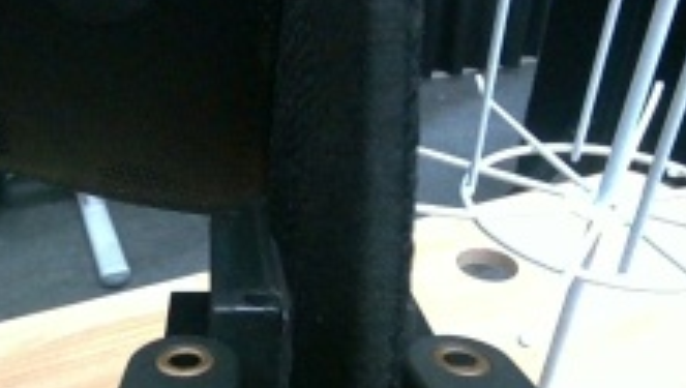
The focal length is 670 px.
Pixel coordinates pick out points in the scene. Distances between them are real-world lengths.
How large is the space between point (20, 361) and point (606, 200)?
38.0cm

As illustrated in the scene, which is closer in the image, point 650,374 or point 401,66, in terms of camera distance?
point 401,66

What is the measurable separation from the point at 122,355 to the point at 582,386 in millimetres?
308

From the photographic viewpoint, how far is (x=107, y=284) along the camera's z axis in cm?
138.0

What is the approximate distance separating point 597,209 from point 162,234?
4.619ft

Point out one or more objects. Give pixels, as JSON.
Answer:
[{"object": "dark vertical band", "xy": [349, 218]}]

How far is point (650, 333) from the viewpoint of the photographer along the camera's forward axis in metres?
0.52

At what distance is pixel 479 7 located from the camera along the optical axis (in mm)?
2314

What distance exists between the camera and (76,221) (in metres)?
1.60

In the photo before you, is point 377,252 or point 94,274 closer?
point 377,252

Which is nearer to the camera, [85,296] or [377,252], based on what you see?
[377,252]

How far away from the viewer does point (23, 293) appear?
1.33 meters

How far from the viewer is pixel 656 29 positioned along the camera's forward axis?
24.5 cm

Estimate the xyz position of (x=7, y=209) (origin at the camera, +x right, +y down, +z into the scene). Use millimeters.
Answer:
(-867, 37, 1622)

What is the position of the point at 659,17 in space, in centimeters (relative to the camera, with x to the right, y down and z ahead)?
(10.0, -5.7, 24.3)

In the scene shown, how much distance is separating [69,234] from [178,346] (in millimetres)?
1601

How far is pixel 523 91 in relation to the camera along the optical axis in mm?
2370

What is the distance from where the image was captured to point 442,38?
2.32m
